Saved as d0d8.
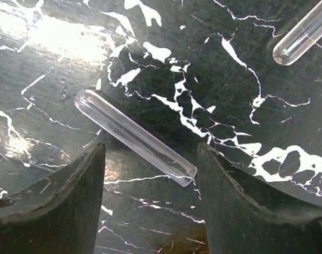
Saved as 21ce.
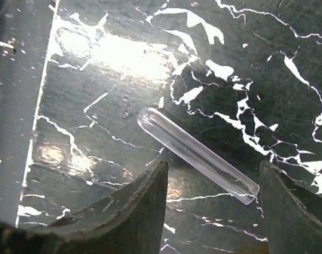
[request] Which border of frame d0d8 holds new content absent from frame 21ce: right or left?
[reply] right
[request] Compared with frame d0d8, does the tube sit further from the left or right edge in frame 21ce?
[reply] left
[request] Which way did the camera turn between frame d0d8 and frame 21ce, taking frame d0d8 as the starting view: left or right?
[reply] left
